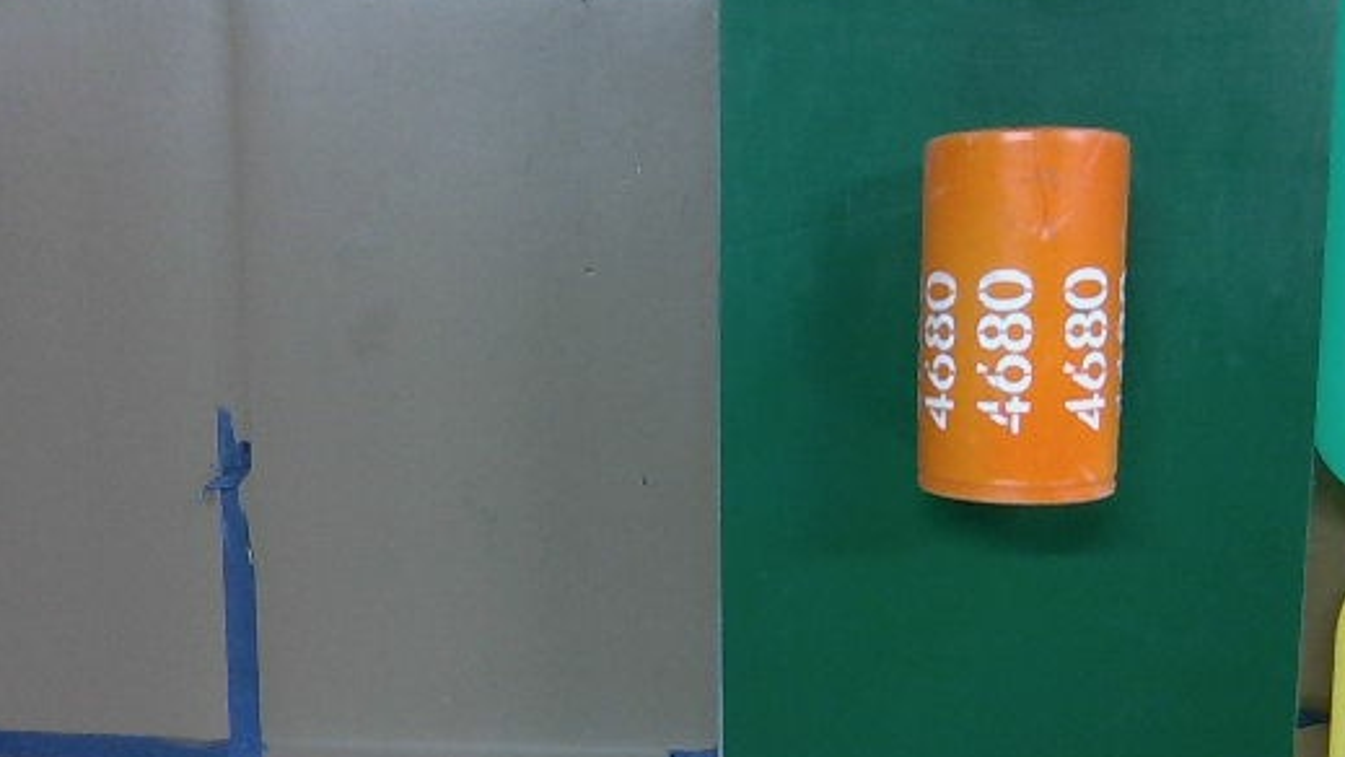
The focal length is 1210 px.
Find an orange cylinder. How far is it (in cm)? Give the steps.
Position in the image: (1022, 203)
Opposite edges: (1016, 504), (1028, 128)
Span in pixels = √((1028 − 1016)² + (504 − 128)²) = 376 px
Actual span ≈ 8.6 cm
Distance from the camera = focal length × actual span / span in pixels = 1210 × 8.6 / 376 = 27.7 cm
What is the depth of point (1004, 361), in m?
0.276
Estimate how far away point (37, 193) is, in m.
0.370
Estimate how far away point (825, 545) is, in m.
0.303
